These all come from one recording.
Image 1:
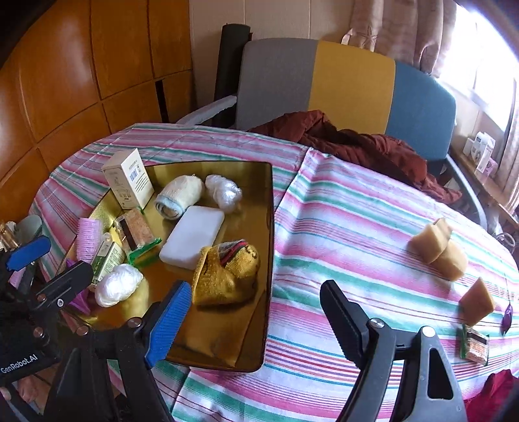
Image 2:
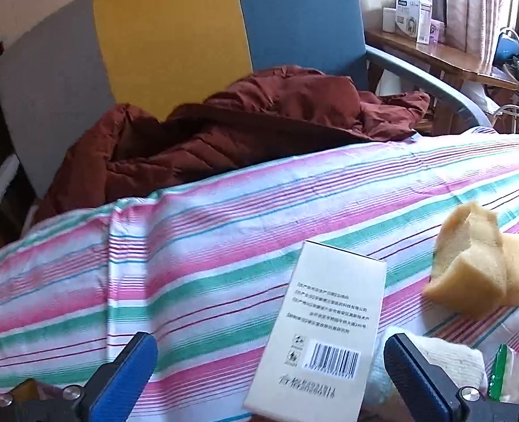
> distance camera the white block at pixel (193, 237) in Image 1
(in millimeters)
About 243 mm.
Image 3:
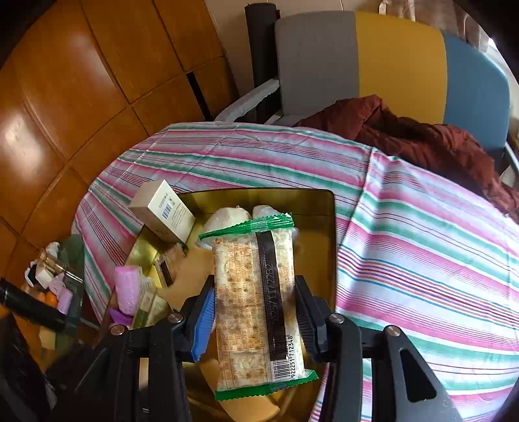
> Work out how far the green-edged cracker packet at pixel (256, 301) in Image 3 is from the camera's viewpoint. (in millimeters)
About 104 mm.
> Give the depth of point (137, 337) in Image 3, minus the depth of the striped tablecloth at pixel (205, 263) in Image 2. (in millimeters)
-146 mm.
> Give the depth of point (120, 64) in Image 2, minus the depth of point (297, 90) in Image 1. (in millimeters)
-174 mm.
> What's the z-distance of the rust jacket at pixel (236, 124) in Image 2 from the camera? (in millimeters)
About 360 mm.
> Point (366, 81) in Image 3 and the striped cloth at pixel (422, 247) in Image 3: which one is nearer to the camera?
The striped cloth at pixel (422, 247) in Image 3.
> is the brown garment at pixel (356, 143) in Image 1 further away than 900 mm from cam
No.
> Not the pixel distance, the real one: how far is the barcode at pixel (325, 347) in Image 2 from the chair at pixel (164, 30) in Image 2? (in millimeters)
About 756 mm.
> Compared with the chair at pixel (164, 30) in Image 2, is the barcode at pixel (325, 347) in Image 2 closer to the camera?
Yes.
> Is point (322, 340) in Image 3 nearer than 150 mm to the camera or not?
Yes.
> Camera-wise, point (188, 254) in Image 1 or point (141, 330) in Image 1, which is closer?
Point (141, 330) in Image 1.
